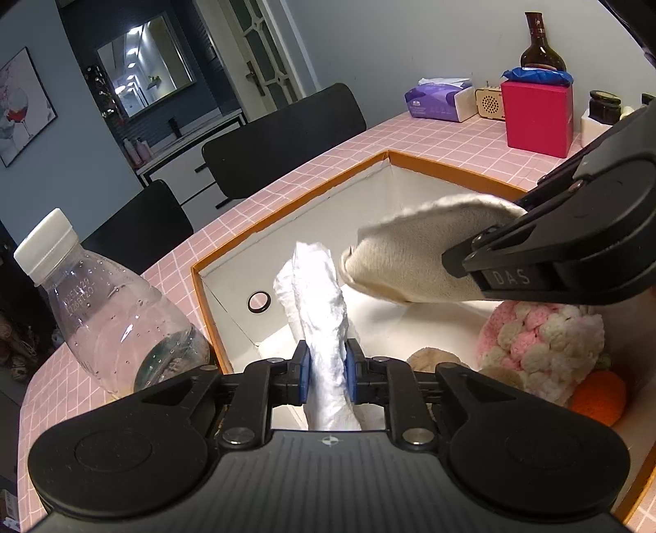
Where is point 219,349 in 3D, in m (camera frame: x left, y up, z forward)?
(0.062, -0.042, 0.159)

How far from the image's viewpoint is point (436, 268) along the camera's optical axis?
0.185 meters

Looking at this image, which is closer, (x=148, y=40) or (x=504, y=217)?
(x=504, y=217)

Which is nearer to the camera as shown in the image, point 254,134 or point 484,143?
point 484,143

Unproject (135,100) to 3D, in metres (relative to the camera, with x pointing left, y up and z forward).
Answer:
(1.464, 1.294, 1.688)

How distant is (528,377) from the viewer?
15.6 centimetres

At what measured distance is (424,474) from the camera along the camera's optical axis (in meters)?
0.048

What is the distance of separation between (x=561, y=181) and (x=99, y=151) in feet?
6.504

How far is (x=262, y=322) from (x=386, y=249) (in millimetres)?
160

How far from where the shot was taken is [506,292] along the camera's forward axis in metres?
0.109

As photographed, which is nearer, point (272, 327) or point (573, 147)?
point (272, 327)

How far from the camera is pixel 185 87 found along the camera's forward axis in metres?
1.891

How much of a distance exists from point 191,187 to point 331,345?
78.05 inches

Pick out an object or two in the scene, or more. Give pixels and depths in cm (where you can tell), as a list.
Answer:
- orange-rimmed white box (286, 207): 26.3 cm
- clear plastic bottle (110, 311)
- tissue pack (438, 100): 59.4 cm
- dark bottle (540, 44)
- orange knitted carrot (598, 393)
- red box (537, 117): 37.2 cm

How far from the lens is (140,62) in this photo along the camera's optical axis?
62.05 inches

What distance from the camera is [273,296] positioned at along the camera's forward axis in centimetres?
29.3

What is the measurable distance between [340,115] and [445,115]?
269mm

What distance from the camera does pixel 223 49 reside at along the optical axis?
144.5cm
